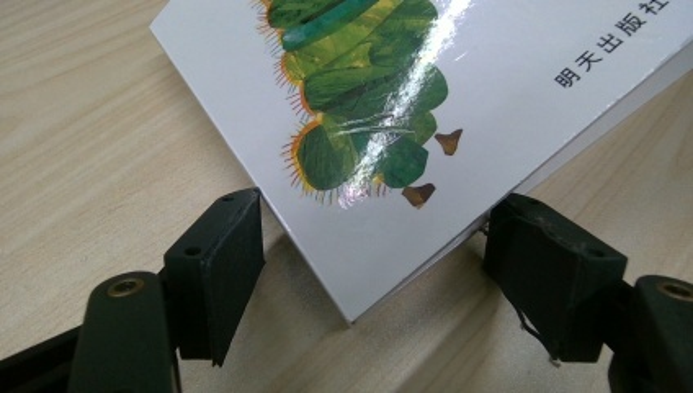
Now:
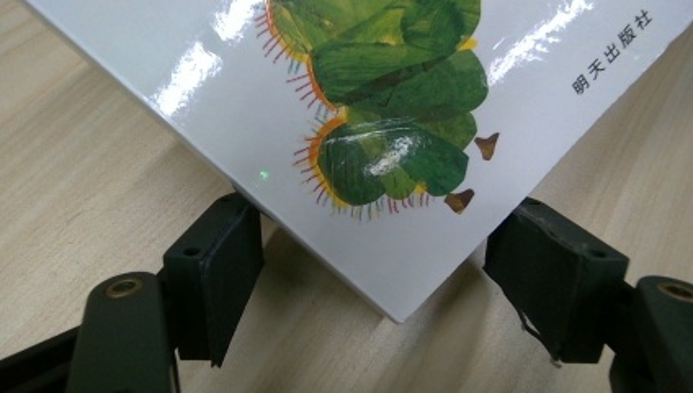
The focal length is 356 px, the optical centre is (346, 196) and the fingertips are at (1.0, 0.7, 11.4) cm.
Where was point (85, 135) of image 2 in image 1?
[145, 135]
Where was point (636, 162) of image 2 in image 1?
out of view
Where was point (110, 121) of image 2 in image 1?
[168, 126]
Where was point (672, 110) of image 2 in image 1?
out of view
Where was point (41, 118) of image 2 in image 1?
[112, 115]
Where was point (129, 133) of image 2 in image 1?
[183, 139]
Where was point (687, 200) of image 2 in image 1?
out of view
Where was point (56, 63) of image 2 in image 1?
[136, 69]
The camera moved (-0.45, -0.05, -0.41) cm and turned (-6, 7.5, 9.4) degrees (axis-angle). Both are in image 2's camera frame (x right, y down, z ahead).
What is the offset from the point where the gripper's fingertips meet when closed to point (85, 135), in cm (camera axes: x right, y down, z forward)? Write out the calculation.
Match in image 1: (145, 135)
Lens distortion: small
Corrected for the turn = (145, 135) rotated by (6, -7.5, -9.4) degrees = (62, 130)
Parallax in x = 62 − 85 = -23 px
Pixels from centre = 62 − 346 = -284 px
Depth = (focal length × move right − pixels from centre × move ahead) ÷ parallax = (356 × (-0.45) − (-284) × (-0.41)) ÷ (-23) = (-160.2 − 116.44) ÷ (-23) = -276.64 ÷ (-23) = 12.0 cm
Right of the camera = (x − centre x) × depth ÷ focal length = (85 − 346) × 12.0 ÷ 356 = -8.8 cm
Down from the camera = (y − centre y) × depth ÷ focal length = (135 − 196) × 12.0 ÷ 356 = -2.1 cm
Offset = (right, down, depth) − fingertips = (-8.8, -2.1, 12.0) − (1.0, 0.7, 11.4) = (-9.8, -2.8, 0.6) cm
Between the fingers? no
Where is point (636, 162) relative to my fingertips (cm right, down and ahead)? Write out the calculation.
Match in image 1: out of view, so can't triangulate
Depth by eye ≈ 12.6 cm
Right of the camera = (x − centre x) × depth ÷ focal length = (636 − 346) × 12.6 ÷ 356 = 10.3 cm
Down from the camera = (y − centre y) × depth ÷ focal length = (162 − 196) × 12.6 ÷ 356 = -1.2 cm
Offset = (right, down, depth) − fingertips = (10.3, -1.2, 12.6) − (1.0, 0.7, 11.4) = (9.3, -1.9, 1.2) cm
Between the fingers? no
